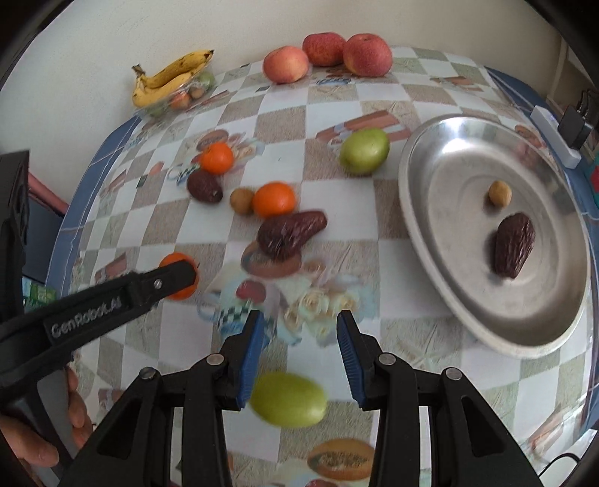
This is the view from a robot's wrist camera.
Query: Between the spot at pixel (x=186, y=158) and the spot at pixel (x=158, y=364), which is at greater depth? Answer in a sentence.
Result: Between the spot at pixel (x=186, y=158) and the spot at pixel (x=158, y=364), the one lying at greater depth is the spot at pixel (x=186, y=158).
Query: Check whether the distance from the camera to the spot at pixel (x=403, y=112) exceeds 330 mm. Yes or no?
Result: No.
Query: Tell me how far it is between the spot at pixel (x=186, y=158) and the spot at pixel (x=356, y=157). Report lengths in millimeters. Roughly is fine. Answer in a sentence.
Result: The estimated distance from the spot at pixel (x=356, y=157) to the spot at pixel (x=186, y=158) is 232 mm.
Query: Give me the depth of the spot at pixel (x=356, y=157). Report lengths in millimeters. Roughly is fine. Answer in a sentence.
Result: Seen from the camera, the spot at pixel (x=356, y=157) lies at a depth of 171 mm.
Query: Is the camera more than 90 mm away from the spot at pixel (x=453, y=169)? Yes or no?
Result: Yes.
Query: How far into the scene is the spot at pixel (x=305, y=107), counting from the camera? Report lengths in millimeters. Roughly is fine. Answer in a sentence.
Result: The z-distance from the camera to the spot at pixel (x=305, y=107) is 239 mm.
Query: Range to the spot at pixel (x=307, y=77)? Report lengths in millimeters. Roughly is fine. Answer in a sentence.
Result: In this image, the depth of the spot at pixel (x=307, y=77) is roughly 284 mm.
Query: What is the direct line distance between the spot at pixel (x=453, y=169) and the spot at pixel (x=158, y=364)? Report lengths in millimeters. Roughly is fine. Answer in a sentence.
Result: A string stretched from the spot at pixel (x=453, y=169) to the spot at pixel (x=158, y=364) would measure 343 mm.
